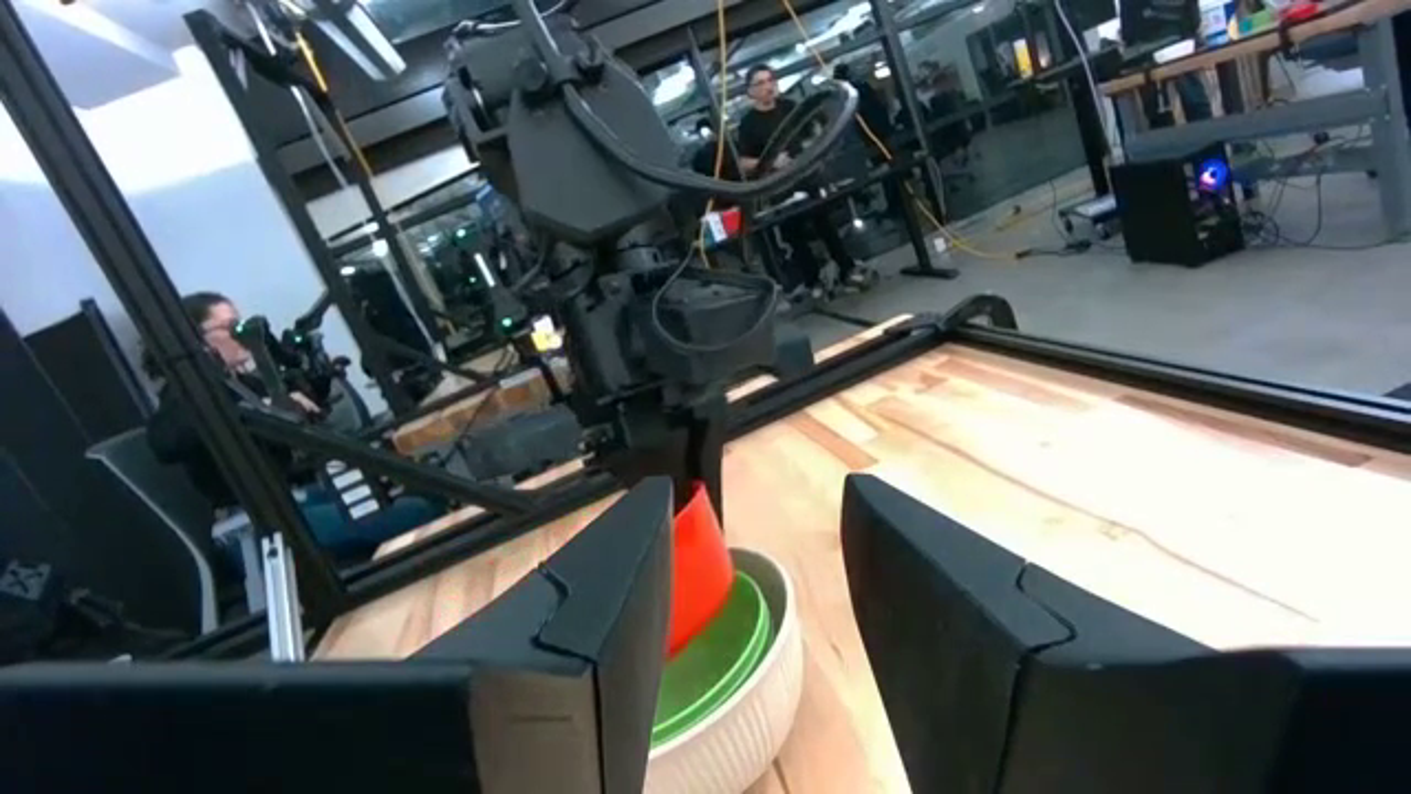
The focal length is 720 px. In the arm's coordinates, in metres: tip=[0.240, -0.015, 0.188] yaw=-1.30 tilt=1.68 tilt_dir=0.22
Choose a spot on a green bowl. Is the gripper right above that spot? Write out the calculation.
Green bowl: pixel (713, 664)
Going straight down, the gripper lands: below the image
Error right in the image ≈ -0.067 m
Error up in the image ≈ 0.189 m
Image right, in the arm's axes = (cos(yaw), sin(yaw)) = (cos(-1.30), sin(-1.30)) = (0.267, -0.964)
Image up, in the arm's axes = (-sin(yaw), cos(yaw)) = (0.964, 0.267)
Move = error right × image right + error up × image up = -0.067 × (0.267, -0.964) + 0.189 × (0.964, 0.267) = (0.164, 0.115) m
Goal = tip + move = (0.240, -0.015) + (0.164, 0.115) = (0.404, 0.100) m
Length of the move = √(0.164² + 0.115²) = 0.200 m
Lined up (within 0.02 m)? 0.200 ≥ 0.02, so no
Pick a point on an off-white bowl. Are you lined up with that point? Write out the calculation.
Off-white bowl: pixel (717, 757)
Going straight down, the gripper lands: below the image
Error right in the image ≈ -0.071 m
Error up in the image ≈ 0.146 m
Image right, in the arm's axes = (cos(yaw), sin(yaw)) = (cos(-1.30), sin(-1.30)) = (0.267, -0.964)
Image up, in the arm's axes = (-sin(yaw), cos(yaw)) = (0.964, 0.267)
Move = error right × image right + error up × image up = -0.071 × (0.267, -0.964) + 0.146 × (0.964, 0.267) = (0.122, 0.107) m
Goal = tip + move = (0.240, -0.015) + (0.122, 0.107) = (0.362, 0.092) m
Length of the move = √(0.122² + 0.107²) = 0.162 m
Lined up (within 0.02 m)? 0.162 ≥ 0.02, so no
